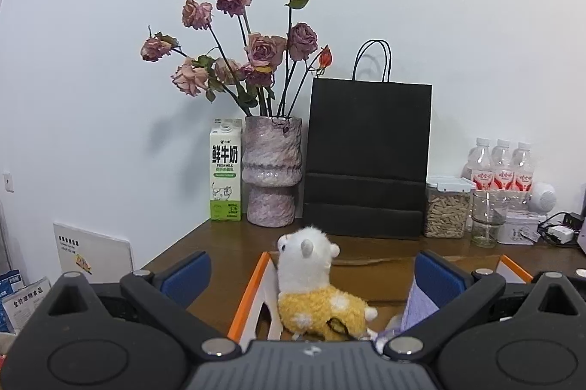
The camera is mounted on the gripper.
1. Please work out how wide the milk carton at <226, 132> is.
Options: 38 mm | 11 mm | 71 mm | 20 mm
71 mm
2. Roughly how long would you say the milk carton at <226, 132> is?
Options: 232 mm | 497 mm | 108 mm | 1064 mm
232 mm
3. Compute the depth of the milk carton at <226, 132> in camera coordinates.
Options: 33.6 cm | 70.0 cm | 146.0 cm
70.0 cm
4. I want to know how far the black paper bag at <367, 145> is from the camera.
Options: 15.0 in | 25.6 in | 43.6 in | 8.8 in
25.6 in
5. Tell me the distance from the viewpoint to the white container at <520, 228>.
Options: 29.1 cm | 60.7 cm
60.7 cm
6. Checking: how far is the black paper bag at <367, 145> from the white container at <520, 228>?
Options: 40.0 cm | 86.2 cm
40.0 cm
